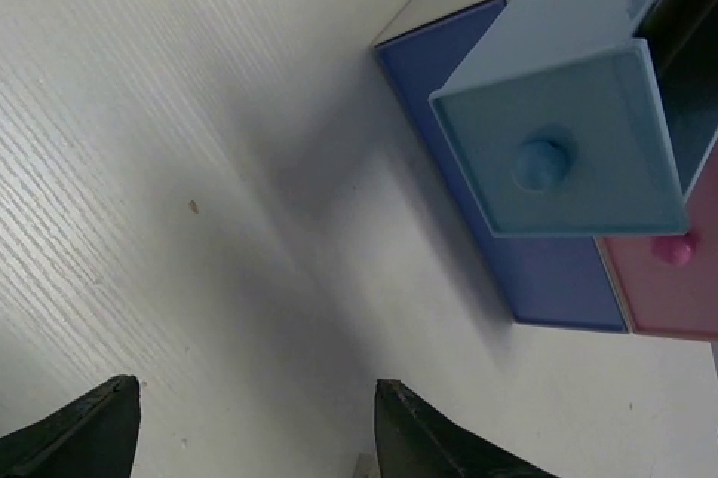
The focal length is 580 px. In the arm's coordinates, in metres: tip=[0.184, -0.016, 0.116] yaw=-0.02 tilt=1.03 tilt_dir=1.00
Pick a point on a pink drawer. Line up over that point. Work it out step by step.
Pink drawer: pixel (690, 285)
Where the gripper would land: (84, 352)
Error right in the picture: about 0.284 m
Error up in the picture: about 0.028 m
Picture right, in the arm's axes = (cos(yaw), sin(yaw)) = (cos(-0.02), sin(-0.02)) = (1.000, -0.020)
Picture up, in the arm's axes = (-sin(yaw), cos(yaw)) = (0.020, 1.000)
Move = error right * picture right + error up * picture up = 0.284 * (1.000, -0.020) + 0.028 * (0.020, 1.000) = (0.285, 0.022) m
Target = tip + move = (0.184, -0.016) + (0.285, 0.022) = (0.469, 0.006) m
Distance to move = sqrt(0.285^2 + 0.022^2) = 0.286 m
Lined up before the move (within 0.02 m)? 0.286 >= 0.02, so no
